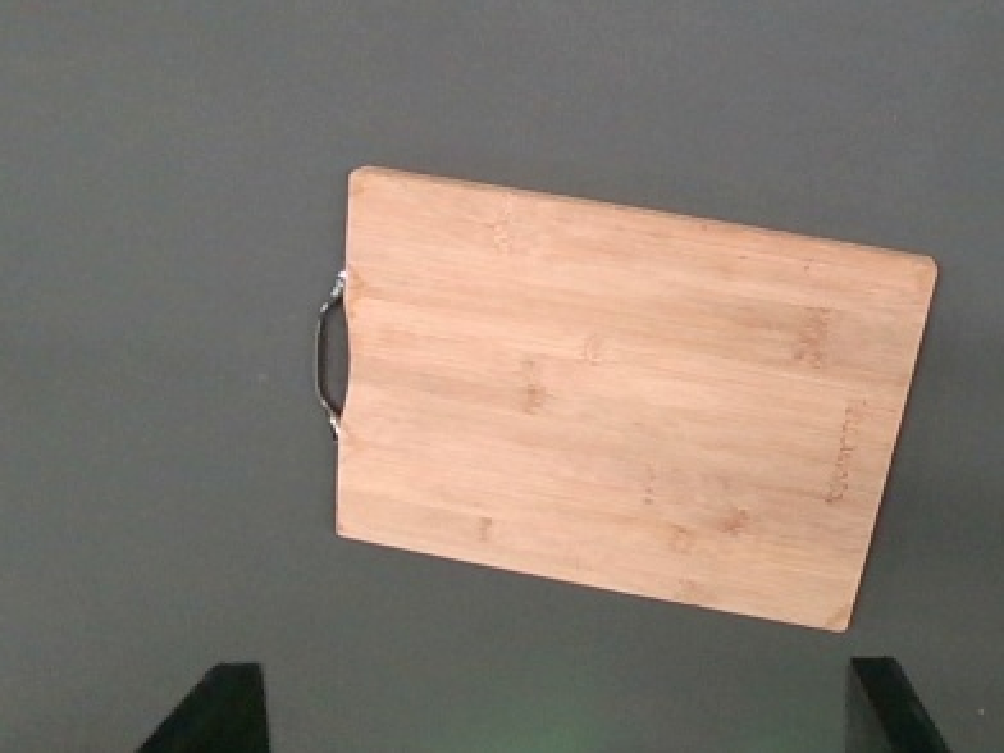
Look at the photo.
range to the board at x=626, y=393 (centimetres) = 58
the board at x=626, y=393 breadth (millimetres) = 326
